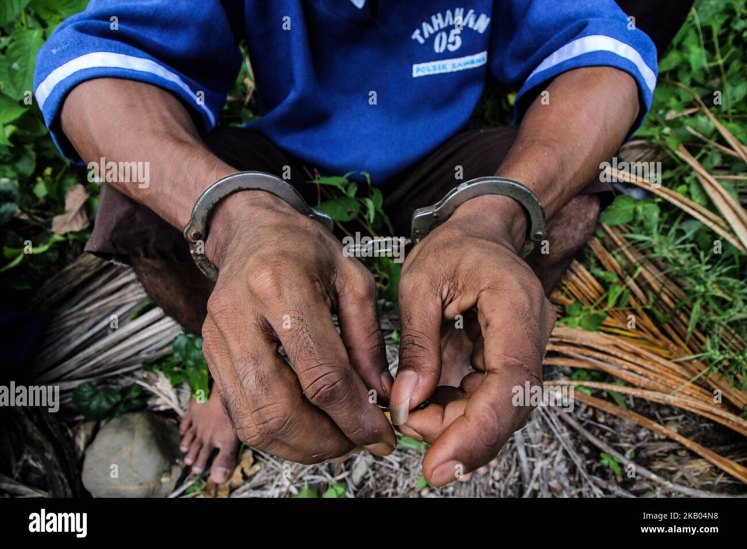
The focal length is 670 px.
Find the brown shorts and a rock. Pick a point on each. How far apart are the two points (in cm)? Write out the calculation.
Brown shorts: pixel (265, 156), depth: about 60.4 cm
Rock: pixel (134, 457), depth: about 65.4 cm
Offset in the image plane: about 31.6 cm
Depth offset = 65.4 - 60.4 = 5.0 cm
Straight-line distance = sqrt(offset in the image plane^2 + depth offset^2) = sqrt(31.6^2 + 5.0^2) = 32.0 cm
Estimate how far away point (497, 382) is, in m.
0.39
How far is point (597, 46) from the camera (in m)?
0.53
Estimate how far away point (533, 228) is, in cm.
49.5
